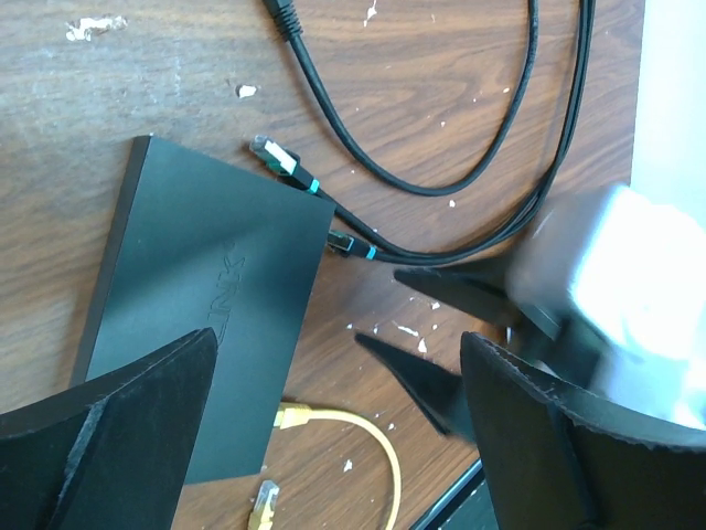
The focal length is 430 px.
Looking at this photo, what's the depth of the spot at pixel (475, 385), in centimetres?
Close to 12.8 cm.
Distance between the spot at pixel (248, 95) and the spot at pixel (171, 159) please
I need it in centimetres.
Approximately 6.3 cm.
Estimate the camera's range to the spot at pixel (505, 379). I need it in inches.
Looks like 4.1 in.
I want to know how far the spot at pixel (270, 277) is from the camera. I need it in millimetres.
221 mm, roughly.
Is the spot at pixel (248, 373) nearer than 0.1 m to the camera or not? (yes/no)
No.
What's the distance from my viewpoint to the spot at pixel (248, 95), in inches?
Around 8.6 in.
